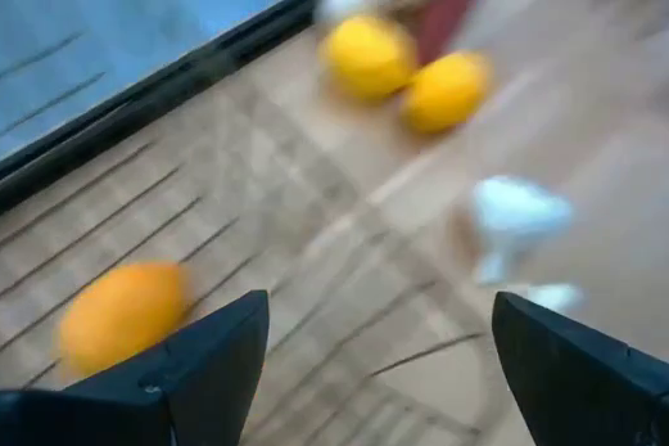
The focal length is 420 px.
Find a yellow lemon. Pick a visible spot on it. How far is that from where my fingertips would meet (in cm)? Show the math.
Where the fingertips would meet: pixel (385, 308), depth ≈ 11.0 cm
Yellow lemon: pixel (450, 88), depth ≈ 29.8 cm
Ahead = object depth - fingertip depth = 29.8 - 11.0 = 18.8 cm
Right of the fingertips ≈ 6.4 cm
Down from the fingertips ≈ -12.5 cm
Distance = sqrt(ahead^2 + right^2 + down^2) = sqrt(18.8^2 + 6.4^2 + (-12.5)^2) = 23.5 cm
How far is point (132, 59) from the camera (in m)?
0.306
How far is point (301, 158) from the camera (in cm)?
31.1
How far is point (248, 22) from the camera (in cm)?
31.7
